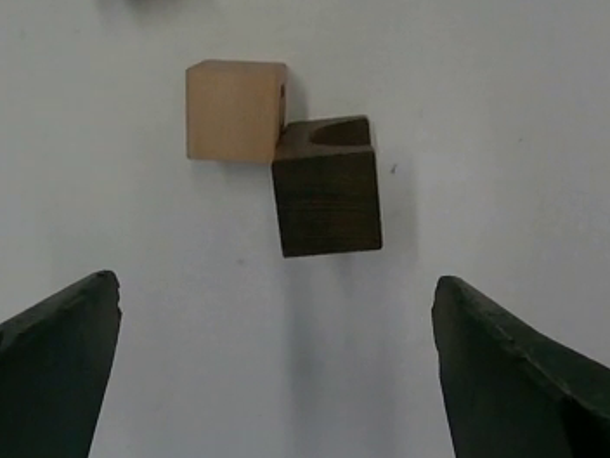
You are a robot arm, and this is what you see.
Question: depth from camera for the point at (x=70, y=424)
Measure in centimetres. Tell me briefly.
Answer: It's roughly 12.1cm from the lens.

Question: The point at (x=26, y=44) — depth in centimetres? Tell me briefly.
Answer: Roughly 24.3cm from the viewpoint.

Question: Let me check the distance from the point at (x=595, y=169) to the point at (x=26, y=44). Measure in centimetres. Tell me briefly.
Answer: Looks like 21.1cm.

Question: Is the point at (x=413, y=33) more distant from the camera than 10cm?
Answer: Yep

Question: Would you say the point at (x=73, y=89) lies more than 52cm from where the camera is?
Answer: Nope

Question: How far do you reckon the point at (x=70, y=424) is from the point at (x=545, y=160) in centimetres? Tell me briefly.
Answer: ~18.9cm

